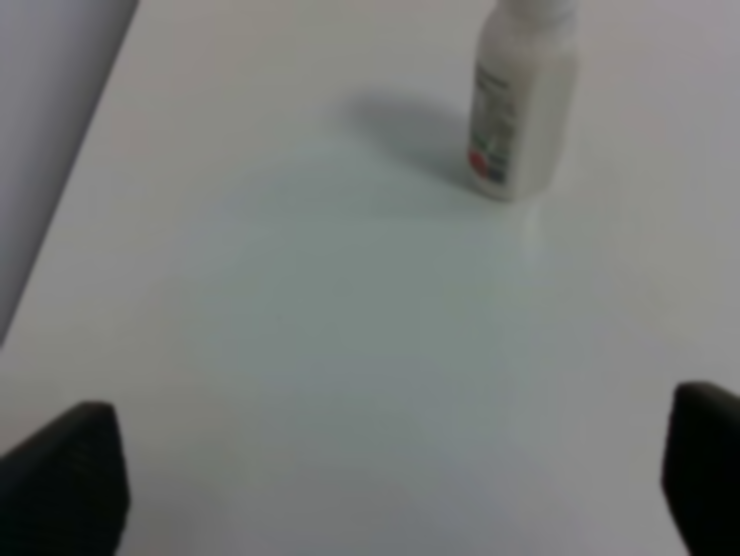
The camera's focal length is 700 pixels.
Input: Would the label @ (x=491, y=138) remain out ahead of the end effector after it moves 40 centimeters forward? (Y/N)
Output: N
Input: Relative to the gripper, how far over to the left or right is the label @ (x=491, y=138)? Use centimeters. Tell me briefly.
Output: I'd say 6.8 centimeters to the right.
